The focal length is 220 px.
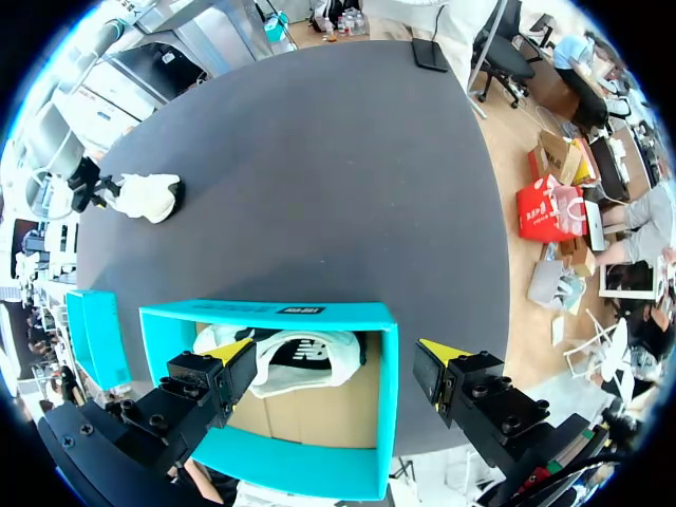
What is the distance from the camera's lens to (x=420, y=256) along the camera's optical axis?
330 mm

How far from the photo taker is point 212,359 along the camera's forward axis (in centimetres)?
7.2

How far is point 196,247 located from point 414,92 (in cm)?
54.9

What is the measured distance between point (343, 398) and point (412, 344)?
147mm

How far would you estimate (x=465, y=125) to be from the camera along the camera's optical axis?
13.01 inches

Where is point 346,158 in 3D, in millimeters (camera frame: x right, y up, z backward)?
(18, 170, -356)

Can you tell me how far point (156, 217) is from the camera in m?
0.387

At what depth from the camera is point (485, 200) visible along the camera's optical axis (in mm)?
319

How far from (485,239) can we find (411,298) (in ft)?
0.543

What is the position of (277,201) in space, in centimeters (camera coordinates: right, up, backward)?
(-10.2, 9.9, -36.8)

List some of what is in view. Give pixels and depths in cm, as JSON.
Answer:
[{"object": "shoe", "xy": [307, 364], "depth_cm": 29.0}]

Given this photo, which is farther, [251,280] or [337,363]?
[251,280]

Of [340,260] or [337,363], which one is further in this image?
[340,260]

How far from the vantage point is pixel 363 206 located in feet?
1.139

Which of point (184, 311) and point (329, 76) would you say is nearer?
point (184, 311)

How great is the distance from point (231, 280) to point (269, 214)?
136 mm

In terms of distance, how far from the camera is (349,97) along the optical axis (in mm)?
365

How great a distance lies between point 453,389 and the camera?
6.5cm
